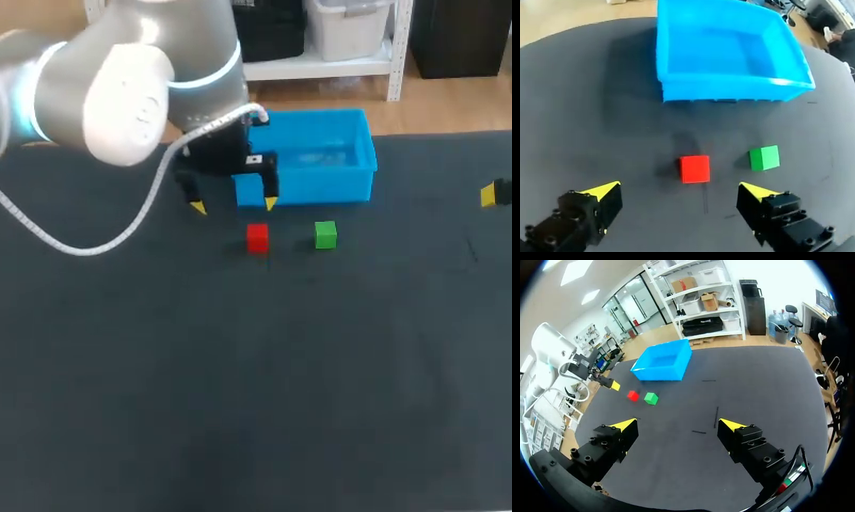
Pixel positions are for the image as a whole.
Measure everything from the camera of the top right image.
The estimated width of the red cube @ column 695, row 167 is 34mm.
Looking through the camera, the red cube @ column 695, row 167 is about 172mm away.
